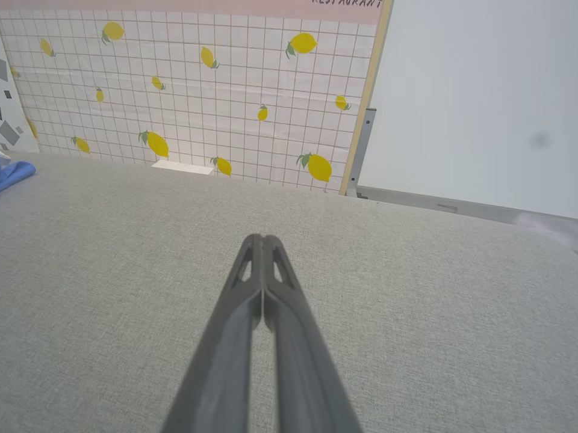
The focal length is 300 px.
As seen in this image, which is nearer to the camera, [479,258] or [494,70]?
[479,258]

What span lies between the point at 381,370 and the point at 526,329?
6.69 inches

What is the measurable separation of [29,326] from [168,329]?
12.6 cm

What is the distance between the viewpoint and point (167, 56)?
874 millimetres

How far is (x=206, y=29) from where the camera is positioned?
82.6 centimetres

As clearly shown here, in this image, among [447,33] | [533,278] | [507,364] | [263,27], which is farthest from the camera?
[447,33]

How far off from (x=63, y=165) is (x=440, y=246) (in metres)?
0.624

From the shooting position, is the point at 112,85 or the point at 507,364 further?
the point at 112,85

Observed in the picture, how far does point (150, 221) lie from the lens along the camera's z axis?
0.371 metres

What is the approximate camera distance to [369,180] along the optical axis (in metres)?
1.175

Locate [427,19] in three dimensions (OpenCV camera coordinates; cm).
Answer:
(39.6, -56.7, 89.0)

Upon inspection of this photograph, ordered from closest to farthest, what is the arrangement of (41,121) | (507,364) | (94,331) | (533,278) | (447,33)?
1. (94,331)
2. (507,364)
3. (533,278)
4. (447,33)
5. (41,121)

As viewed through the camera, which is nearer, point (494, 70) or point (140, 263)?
point (140, 263)

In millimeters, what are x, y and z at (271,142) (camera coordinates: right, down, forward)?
(-57, -241, 977)

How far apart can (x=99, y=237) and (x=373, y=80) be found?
0.800 metres

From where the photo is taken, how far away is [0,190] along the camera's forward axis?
0.393 metres

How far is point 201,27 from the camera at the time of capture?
82.4cm

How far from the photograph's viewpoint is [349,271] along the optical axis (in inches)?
13.50

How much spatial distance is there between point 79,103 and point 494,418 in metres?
1.303

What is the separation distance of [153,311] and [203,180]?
28.6 cm

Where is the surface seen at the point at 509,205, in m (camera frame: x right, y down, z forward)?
(0.794, -0.040, 1.164)

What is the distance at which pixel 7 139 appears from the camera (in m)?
1.098

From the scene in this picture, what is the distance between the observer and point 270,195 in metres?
0.475
